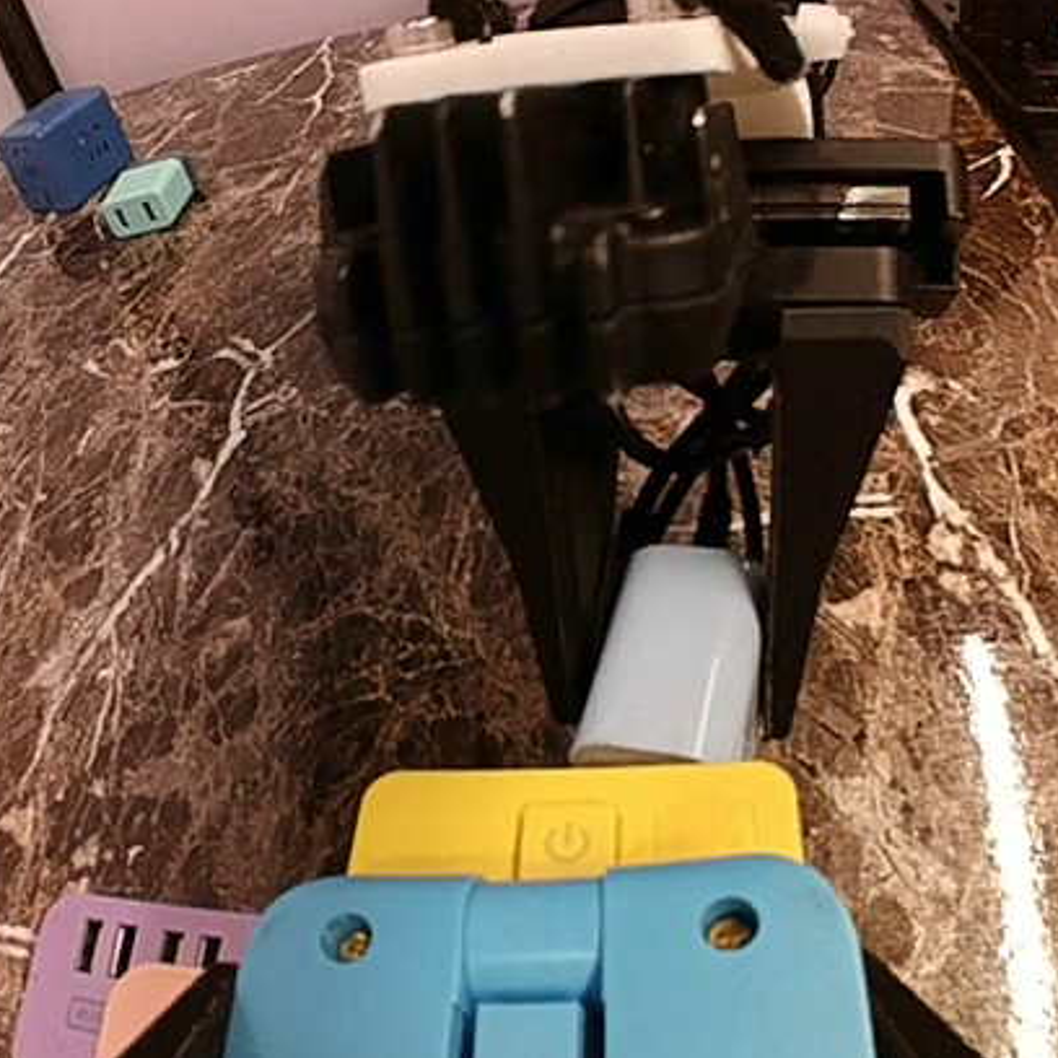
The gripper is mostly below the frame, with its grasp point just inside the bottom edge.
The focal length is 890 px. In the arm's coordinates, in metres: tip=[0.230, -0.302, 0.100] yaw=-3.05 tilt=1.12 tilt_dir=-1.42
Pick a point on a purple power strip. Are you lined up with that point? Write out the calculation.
Purple power strip: pixel (92, 937)
Where the gripper would land if lowered vertically: (544, 1009)
Offset right in the image ~ -0.132 m
Offset up in the image ~ 0.030 m
Image right, in the arm's axes = (cos(yaw), sin(yaw)) = (cos(-3.05), sin(-3.05)) = (-0.996, -0.091)
Image up, in the arm's axes = (-sin(yaw), cos(yaw)) = (0.091, -0.996)
Move = offset right * image right + offset up * image up = -0.132 * (-0.996, -0.091) + 0.030 * (0.091, -0.996) = (0.134, -0.018) m
New position = tip + move = (0.230, -0.302) + (0.134, -0.018) = (0.364, -0.320) m
Distance to move = sqrt(0.134**2 + (-0.018)**2) = 0.135 m
Lined up (within 0.02 m)? 0.135 >= 0.02, so no
